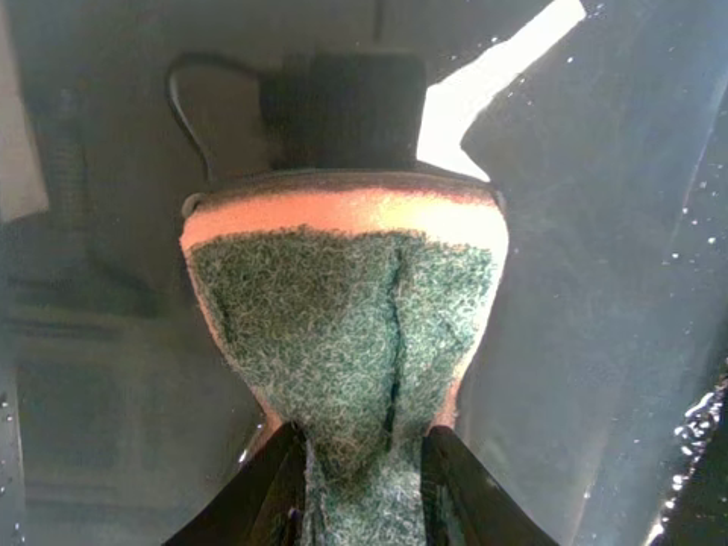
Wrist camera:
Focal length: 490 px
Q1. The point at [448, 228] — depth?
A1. 79 millimetres.

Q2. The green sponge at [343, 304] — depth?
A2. 78 millimetres.

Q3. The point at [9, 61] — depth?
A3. 86 millimetres.

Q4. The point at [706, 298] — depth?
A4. 103 millimetres.

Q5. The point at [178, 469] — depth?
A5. 113 millimetres.

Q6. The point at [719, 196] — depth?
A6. 96 millimetres.

